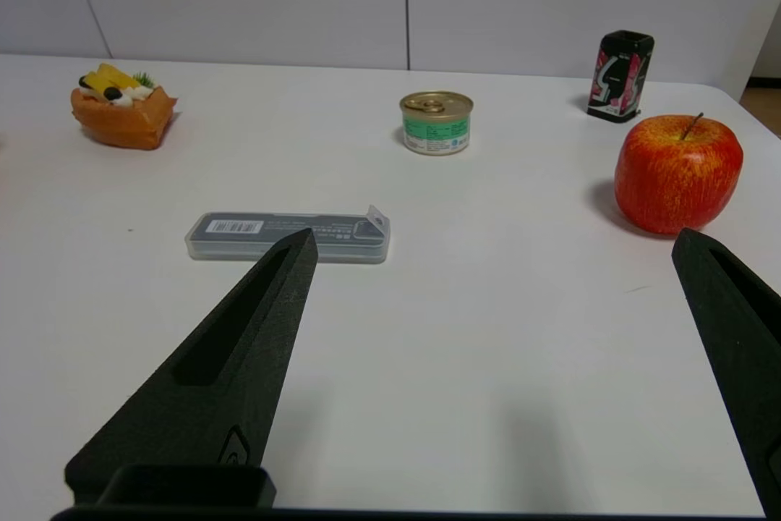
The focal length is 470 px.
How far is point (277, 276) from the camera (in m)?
0.098
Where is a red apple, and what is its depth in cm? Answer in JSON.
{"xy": [678, 167], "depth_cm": 28.6}
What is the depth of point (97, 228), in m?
0.328
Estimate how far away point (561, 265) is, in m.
0.303
